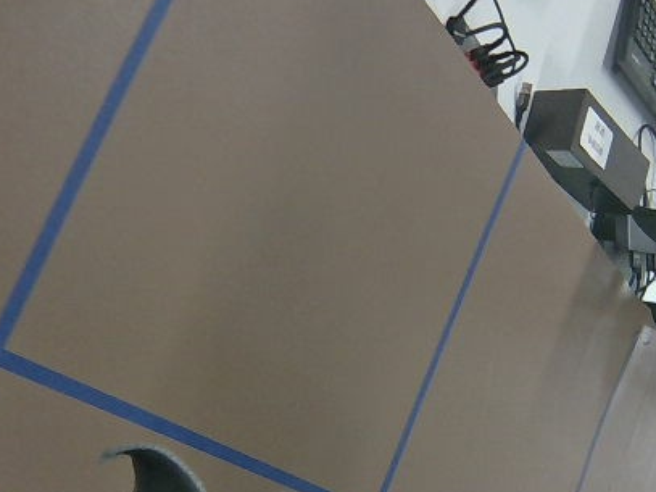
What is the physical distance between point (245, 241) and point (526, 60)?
0.415 meters

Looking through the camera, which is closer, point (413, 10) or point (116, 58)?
point (116, 58)

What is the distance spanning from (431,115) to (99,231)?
13.16 inches

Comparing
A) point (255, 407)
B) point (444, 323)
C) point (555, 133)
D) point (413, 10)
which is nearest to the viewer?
point (255, 407)

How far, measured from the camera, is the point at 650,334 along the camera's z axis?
42.98 inches

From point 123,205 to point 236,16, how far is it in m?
0.149

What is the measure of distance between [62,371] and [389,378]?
316mm

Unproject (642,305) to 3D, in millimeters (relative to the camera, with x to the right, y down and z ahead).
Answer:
(433, 83, 1057)

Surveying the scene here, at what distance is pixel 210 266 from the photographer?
50.8cm

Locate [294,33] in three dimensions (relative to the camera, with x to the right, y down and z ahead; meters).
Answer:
(-0.024, -0.150, 0.543)

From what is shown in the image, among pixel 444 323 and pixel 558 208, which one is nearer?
pixel 444 323

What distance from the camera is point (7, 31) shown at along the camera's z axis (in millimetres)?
396

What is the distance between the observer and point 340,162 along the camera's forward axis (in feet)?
1.940

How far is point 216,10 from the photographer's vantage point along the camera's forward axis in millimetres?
493

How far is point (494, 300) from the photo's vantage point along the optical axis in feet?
2.551

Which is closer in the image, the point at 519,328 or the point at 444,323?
the point at 444,323

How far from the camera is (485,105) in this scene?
0.726 meters

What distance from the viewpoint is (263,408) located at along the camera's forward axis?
21.95 inches

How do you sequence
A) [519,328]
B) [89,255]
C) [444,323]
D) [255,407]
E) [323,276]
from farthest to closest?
[519,328]
[444,323]
[323,276]
[255,407]
[89,255]

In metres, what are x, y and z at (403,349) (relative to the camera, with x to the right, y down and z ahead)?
(0.068, 0.093, 0.676)

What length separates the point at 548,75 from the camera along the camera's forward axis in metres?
0.999

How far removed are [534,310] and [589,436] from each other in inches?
10.01

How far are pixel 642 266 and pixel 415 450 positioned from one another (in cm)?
62.9
